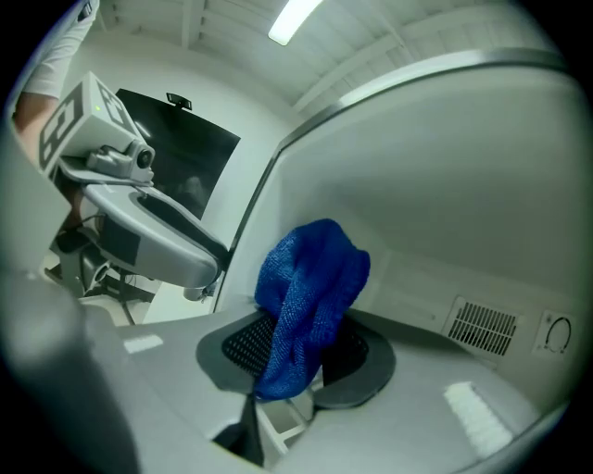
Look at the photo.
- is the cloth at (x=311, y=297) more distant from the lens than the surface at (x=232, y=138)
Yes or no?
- No.
